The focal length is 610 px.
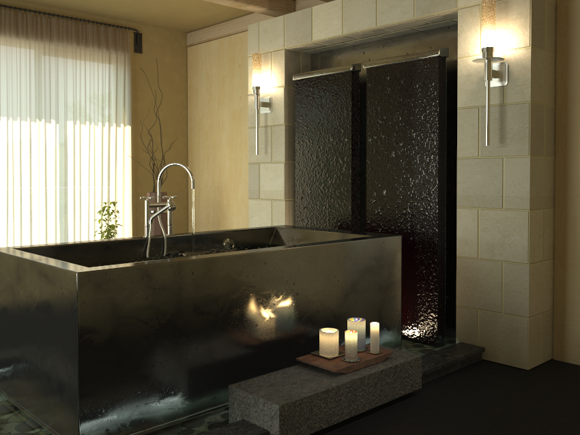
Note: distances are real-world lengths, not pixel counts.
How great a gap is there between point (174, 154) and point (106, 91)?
38.9 inches

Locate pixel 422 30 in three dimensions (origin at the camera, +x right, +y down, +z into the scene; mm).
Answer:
(939, -1326, 4263)

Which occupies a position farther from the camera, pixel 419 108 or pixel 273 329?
pixel 419 108

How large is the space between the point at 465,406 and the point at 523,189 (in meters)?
1.28

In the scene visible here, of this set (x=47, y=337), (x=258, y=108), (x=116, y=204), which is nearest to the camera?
(x=47, y=337)

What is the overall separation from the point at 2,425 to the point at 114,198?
3.38 metres

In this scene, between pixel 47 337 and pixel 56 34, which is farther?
pixel 56 34

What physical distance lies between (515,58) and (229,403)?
2.47 m

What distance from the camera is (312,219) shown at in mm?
4755

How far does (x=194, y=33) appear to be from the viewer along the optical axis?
628cm

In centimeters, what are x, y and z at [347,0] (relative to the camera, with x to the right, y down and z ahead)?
(42, -158, 436)

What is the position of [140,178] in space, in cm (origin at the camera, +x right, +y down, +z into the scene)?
(-152, -40, 609)

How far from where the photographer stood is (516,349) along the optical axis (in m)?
3.61

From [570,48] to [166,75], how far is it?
398 cm

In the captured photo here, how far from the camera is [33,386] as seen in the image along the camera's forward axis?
271 cm

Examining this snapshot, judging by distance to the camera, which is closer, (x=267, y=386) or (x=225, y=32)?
(x=267, y=386)

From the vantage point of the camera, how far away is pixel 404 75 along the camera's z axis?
13.3 ft

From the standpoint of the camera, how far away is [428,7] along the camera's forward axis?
12.8ft

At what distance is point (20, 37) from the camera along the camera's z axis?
5140 mm

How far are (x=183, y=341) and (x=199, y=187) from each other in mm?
3767

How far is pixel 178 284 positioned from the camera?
2.67 meters

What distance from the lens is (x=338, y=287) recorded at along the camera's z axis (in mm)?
3426

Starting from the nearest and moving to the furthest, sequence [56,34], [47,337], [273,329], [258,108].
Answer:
[47,337] → [273,329] → [258,108] → [56,34]
